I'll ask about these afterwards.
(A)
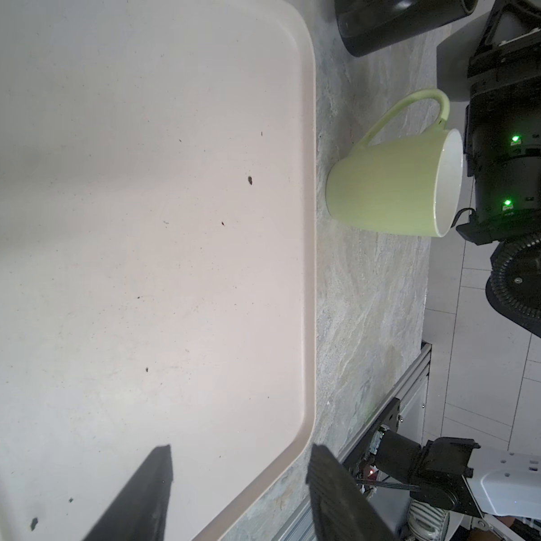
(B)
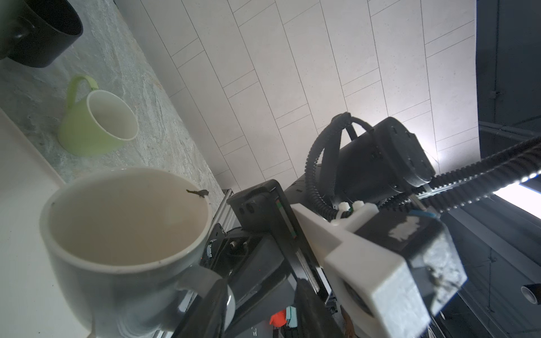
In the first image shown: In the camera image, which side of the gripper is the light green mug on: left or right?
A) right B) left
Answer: A
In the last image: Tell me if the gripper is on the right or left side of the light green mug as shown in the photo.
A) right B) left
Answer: A
